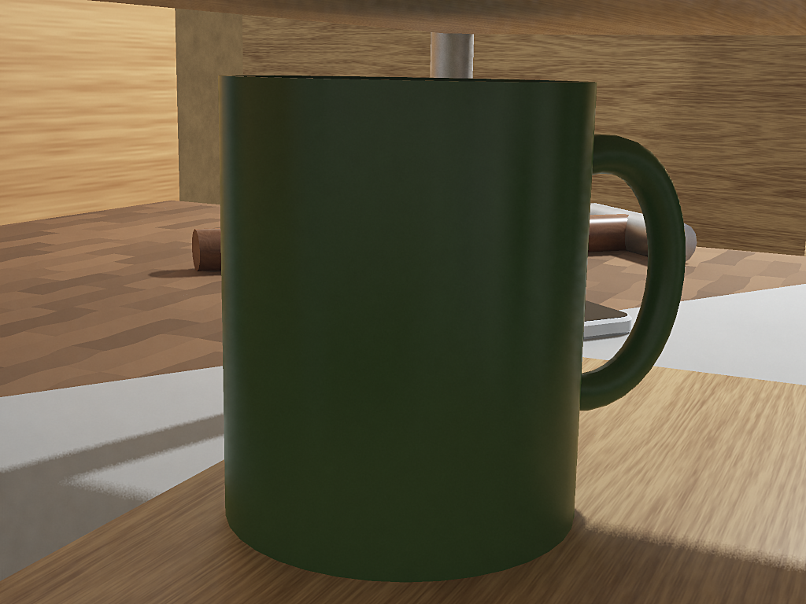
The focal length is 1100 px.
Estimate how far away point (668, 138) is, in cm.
402.2
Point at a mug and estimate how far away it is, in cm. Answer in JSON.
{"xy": [418, 315], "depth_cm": 22.3}
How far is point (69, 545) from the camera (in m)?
0.250
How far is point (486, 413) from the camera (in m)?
0.231
